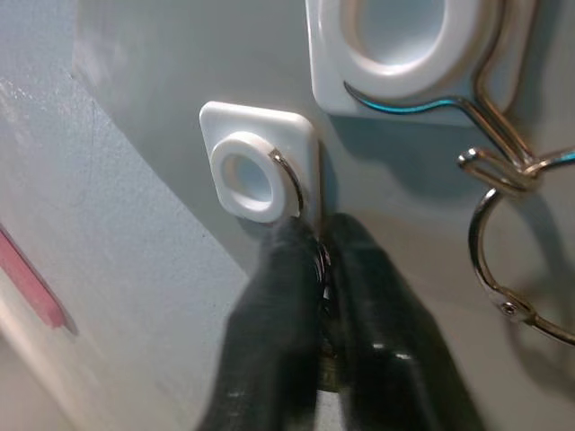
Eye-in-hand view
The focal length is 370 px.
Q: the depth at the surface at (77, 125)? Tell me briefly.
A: The camera is 18.9 centimetres from the surface at (77, 125).
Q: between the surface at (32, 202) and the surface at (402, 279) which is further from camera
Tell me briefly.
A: The surface at (32, 202) is the more distant one.
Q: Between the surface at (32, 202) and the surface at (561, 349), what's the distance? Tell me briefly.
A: I get 36.3 centimetres.
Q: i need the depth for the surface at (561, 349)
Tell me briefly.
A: Roughly 7.8 centimetres from the viewpoint.
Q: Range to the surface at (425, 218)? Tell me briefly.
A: The surface at (425, 218) sits about 8.1 centimetres away.
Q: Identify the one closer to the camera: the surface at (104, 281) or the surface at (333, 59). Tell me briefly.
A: That's the surface at (333, 59).
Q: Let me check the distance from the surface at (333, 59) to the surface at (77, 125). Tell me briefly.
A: The distance is about 16.6 centimetres.
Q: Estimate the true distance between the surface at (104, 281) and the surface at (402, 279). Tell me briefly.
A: Around 27.7 centimetres, point to point.
